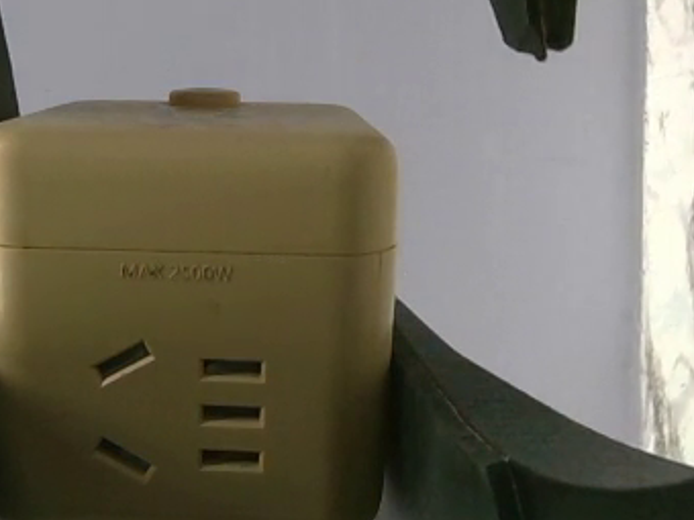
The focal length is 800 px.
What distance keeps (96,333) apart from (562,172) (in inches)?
23.53

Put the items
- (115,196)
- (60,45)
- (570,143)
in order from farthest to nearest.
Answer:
(570,143)
(60,45)
(115,196)

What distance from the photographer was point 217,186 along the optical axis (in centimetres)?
9.7

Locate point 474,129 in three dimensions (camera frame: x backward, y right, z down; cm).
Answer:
(-64.5, 9.9, -10.4)

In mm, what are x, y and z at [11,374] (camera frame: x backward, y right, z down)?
(-100, -44, 15)

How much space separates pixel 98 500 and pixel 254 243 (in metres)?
0.041

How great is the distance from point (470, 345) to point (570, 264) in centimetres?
10.2

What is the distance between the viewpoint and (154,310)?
3.91 inches

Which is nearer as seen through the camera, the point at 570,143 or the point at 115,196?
the point at 115,196

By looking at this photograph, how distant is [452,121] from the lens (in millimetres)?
642

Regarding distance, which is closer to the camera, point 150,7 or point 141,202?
point 141,202

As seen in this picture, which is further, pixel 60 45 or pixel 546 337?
pixel 546 337

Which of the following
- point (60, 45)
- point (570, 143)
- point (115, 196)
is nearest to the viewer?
point (115, 196)

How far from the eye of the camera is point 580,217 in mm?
663

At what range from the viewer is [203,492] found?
0.106 m

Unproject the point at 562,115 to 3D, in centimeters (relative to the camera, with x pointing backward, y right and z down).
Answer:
(-65.2, 16.7, -11.5)

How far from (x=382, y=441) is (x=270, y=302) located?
0.024 m

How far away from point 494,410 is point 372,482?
0.088 ft

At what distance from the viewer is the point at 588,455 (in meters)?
0.078

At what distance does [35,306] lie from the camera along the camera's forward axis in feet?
0.322

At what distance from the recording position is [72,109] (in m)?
0.116

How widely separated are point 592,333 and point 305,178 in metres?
0.611

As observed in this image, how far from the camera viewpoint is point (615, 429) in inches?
26.93
